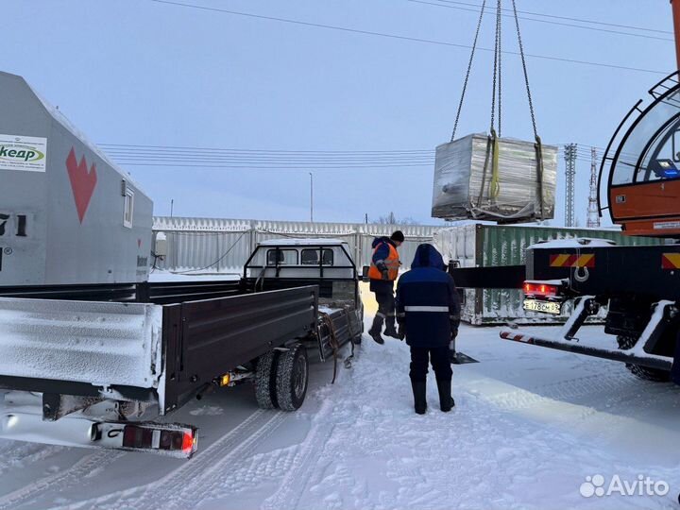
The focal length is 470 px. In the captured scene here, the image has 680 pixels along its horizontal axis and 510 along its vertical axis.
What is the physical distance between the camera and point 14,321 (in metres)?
2.55

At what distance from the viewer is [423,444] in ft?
11.8

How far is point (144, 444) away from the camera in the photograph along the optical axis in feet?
8.43

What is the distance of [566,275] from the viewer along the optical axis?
516 cm

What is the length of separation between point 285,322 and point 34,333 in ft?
6.39

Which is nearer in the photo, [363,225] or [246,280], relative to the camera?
[246,280]

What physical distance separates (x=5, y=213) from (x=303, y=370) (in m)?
3.41

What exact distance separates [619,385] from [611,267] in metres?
1.83

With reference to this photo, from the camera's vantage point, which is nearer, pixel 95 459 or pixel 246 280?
pixel 95 459

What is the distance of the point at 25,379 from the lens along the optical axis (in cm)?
255

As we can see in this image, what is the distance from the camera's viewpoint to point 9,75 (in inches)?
191

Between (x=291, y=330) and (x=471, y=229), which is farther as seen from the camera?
(x=471, y=229)

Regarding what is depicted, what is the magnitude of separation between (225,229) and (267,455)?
51.8 feet

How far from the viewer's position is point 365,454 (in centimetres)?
339

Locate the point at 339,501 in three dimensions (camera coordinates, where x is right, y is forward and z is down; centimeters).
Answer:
(0, 273, 144)

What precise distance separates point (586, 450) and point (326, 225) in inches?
666

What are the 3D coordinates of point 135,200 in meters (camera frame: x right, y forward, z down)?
(-3.62, 8.28, -0.96)

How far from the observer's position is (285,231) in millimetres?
18875

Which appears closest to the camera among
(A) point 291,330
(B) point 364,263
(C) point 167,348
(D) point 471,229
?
(C) point 167,348

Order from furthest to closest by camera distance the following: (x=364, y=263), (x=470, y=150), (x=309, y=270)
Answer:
(x=364, y=263) > (x=309, y=270) > (x=470, y=150)

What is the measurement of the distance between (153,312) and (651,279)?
14.1 feet

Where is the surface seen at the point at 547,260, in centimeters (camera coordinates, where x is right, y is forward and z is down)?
(237, 534, 6)

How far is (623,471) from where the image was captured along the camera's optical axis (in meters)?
3.19
